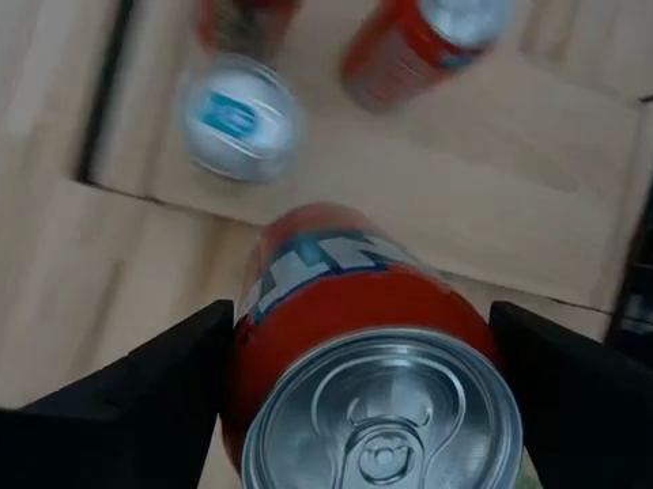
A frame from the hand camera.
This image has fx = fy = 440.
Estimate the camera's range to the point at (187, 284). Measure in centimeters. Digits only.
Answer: 36.0
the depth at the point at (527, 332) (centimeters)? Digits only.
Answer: 8.9
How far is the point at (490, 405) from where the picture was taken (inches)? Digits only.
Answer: 3.2
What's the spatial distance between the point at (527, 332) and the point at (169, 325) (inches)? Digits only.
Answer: 12.7
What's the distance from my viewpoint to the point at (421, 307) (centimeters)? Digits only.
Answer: 8.3
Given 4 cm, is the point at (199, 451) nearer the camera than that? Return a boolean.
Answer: False
